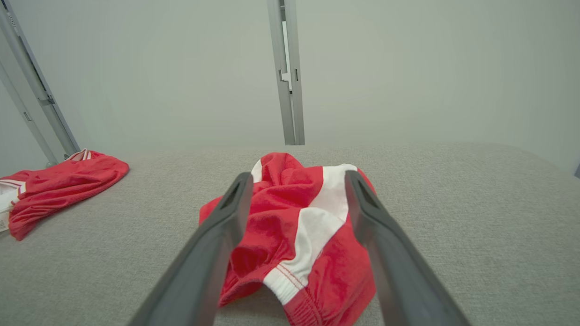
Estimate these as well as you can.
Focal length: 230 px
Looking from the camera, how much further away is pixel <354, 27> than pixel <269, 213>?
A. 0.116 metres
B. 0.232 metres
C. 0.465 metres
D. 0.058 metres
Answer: C.
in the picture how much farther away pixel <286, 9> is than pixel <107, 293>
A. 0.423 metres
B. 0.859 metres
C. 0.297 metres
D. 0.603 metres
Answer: A.
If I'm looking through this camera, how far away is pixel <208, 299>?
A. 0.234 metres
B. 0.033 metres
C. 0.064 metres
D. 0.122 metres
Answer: C.
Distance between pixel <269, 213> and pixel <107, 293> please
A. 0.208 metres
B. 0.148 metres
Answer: A.
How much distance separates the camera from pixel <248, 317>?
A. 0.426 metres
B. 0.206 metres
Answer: B.
